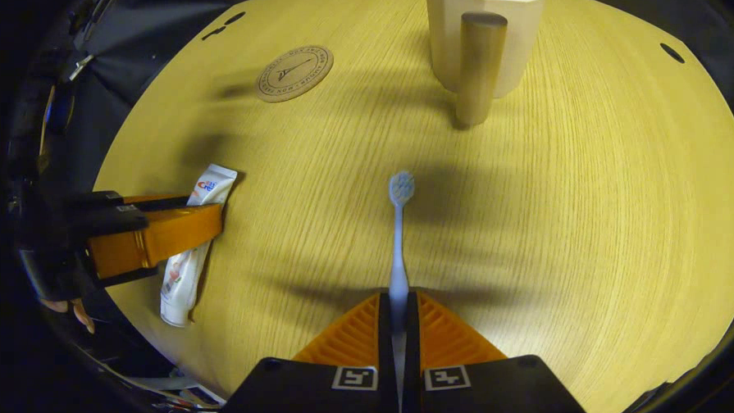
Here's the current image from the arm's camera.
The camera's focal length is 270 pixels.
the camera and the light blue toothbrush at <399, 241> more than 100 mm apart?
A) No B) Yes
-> B)
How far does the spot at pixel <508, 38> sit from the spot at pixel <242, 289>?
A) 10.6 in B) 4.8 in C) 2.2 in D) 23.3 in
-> A)
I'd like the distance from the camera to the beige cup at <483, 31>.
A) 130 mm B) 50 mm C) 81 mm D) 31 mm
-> C)
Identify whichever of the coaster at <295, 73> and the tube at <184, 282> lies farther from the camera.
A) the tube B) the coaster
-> B)
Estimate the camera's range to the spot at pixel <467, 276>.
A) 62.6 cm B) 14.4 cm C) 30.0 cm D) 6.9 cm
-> B)
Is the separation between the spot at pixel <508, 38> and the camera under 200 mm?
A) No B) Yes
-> B)
